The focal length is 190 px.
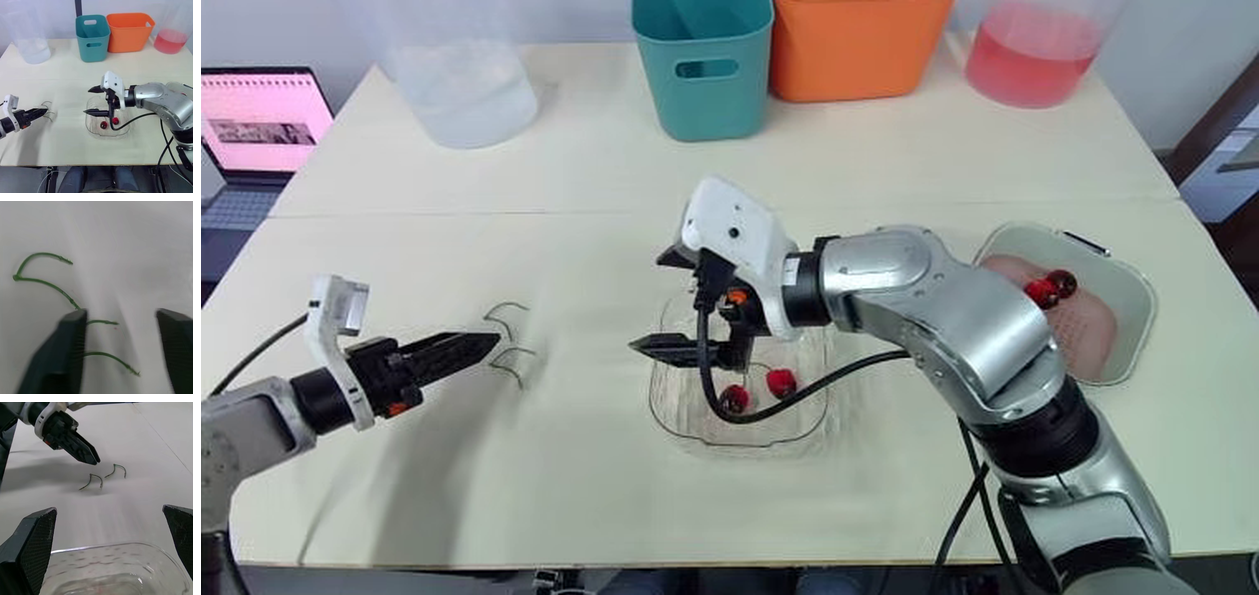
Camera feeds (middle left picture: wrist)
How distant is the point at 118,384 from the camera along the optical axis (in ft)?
0.390

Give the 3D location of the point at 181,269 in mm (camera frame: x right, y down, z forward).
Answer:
(100, -33, 223)

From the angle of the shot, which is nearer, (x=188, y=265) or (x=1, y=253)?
(x=1, y=253)

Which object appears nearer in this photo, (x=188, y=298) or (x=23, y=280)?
(x=23, y=280)

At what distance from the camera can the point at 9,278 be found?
0.377 feet

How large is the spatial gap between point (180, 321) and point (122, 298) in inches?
3.19

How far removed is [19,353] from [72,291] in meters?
0.052

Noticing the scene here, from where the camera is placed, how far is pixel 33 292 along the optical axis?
0.387 feet

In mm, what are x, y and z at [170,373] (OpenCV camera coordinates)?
(31, 31, 77)

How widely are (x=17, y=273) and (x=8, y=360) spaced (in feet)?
0.168

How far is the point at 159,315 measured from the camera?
91mm

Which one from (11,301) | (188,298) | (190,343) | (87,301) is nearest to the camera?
(190,343)

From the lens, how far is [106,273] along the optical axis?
15.6 centimetres

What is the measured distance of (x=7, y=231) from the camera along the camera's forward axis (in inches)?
4.98

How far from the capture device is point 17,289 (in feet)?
0.375

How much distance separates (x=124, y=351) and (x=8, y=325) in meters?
0.076

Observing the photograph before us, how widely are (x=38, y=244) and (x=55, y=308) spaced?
47 millimetres

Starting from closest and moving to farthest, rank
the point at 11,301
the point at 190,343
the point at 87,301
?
1. the point at 190,343
2. the point at 11,301
3. the point at 87,301

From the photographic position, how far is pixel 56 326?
0.242ft

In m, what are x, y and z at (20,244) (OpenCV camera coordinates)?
(-0.049, -0.034, 0.127)

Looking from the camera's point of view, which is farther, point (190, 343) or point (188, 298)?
point (188, 298)

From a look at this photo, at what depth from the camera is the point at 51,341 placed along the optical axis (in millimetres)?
67
